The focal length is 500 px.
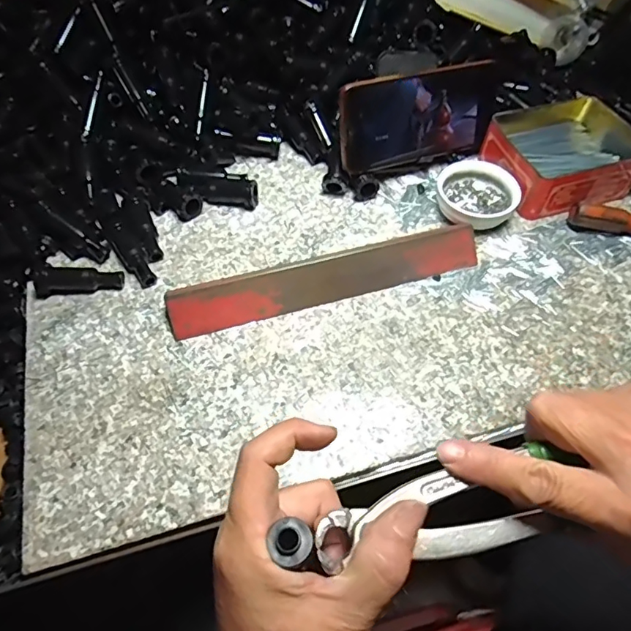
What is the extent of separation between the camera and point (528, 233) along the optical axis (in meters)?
0.464

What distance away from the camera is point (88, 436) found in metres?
0.346

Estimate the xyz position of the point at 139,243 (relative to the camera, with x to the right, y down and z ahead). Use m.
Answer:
(-0.150, -0.062, 0.429)

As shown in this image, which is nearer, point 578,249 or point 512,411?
point 512,411

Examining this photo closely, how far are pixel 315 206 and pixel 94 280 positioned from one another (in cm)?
20.8

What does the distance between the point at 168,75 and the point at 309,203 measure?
0.616ft

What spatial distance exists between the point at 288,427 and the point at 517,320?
25.7 centimetres

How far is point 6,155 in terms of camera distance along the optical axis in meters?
0.453

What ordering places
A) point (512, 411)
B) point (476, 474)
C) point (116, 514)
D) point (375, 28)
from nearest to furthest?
point (476, 474)
point (116, 514)
point (512, 411)
point (375, 28)

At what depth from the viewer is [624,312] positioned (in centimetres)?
41.2

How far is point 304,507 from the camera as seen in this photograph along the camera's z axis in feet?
0.742

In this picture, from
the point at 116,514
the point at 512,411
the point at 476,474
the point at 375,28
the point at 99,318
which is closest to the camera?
the point at 476,474

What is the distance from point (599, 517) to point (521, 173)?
34.5 cm

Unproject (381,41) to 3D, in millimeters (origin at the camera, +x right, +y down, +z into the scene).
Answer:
(67, -278, 510)

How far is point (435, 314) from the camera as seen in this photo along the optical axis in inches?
16.10

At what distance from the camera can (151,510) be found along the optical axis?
318mm

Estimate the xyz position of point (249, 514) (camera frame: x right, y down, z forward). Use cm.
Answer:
(-2.7, 8.0, 20.2)

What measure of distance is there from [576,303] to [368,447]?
0.219 m

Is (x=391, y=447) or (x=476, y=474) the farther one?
(x=391, y=447)

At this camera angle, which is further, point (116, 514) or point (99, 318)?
point (99, 318)

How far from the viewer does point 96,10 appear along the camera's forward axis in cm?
48.8

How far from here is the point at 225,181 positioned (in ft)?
1.561

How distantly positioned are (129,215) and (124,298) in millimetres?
80
